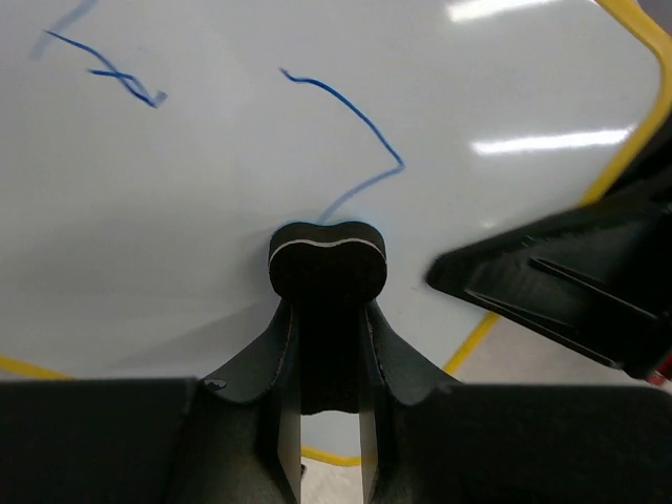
does the spot at pixel x=193, y=229 sit further than 60 mm away from the lens
Answer:
Yes
Distance from the spot at pixel x=129, y=24 to the small black block near x=327, y=261?
Answer:
Approx. 82 mm
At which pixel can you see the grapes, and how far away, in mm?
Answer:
Grapes not found
Camera-to-spot at pixel x=524, y=368 range?
Answer:
Approx. 166 mm
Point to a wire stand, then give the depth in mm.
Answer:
Not in this picture
